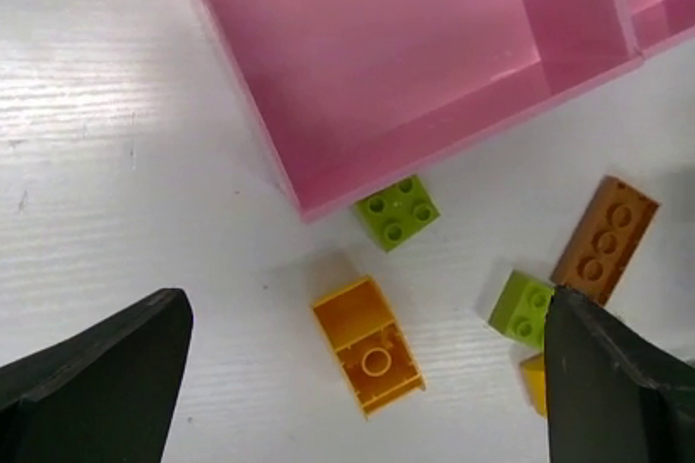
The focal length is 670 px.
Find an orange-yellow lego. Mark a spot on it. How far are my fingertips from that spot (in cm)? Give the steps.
Where the fingertips would meet: at (340, 308), depth ≈ 14.9 cm
Orange-yellow lego: at (355, 316), depth ≈ 29.9 cm
Ahead = object depth - fingertip depth = 29.9 - 14.9 = 15.0 cm
Right of the fingertips ≈ 0.0 cm
Down from the fingertips ≈ 2.0 cm
Total distance = √(ahead² + right² + down²) = √(15.0² + 0.0² + 2.0²) = 15.1 cm
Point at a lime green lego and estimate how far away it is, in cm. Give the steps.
Pixel: (399, 211)
Edges: (370, 228), (428, 194)
Size in pixels = √((428 - 370)² + (228 - 194)²) = 67 px
Real size ≈ 3.1 cm
Depth = focal length × real size / size in pixels = 670 × 3.1 / 67 = 31.0 cm
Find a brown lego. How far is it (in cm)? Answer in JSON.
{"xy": [607, 236], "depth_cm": 35.2}
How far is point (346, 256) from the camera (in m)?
0.323
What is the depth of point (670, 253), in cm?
37.3
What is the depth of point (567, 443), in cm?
12.4
